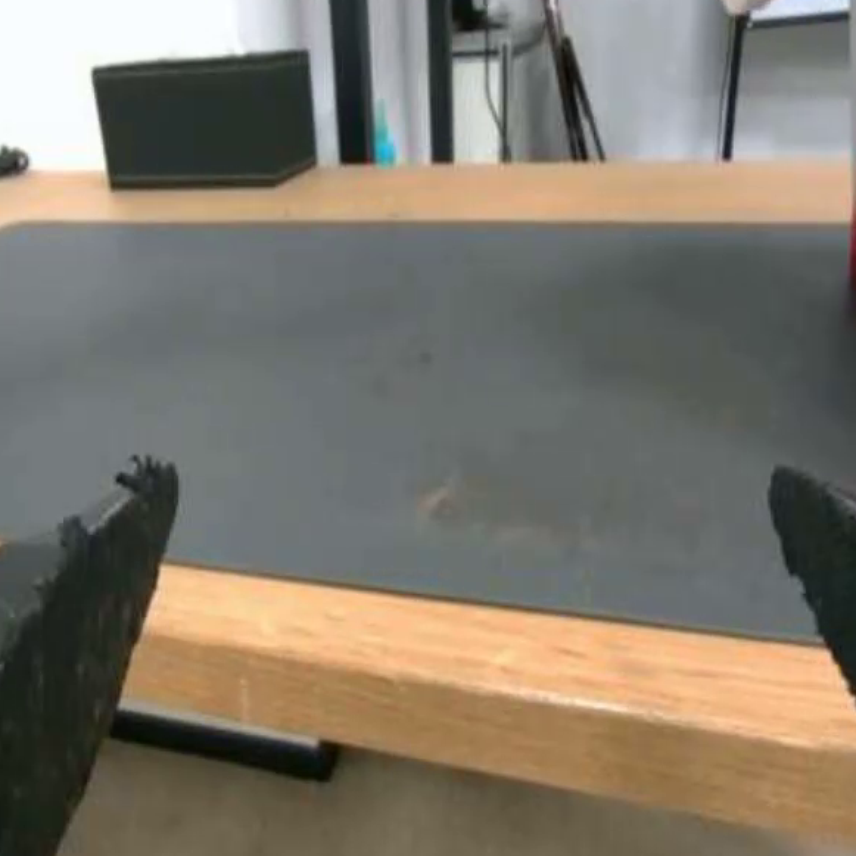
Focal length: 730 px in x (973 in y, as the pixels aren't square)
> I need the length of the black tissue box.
22.2 cm
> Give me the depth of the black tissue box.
73.5 cm
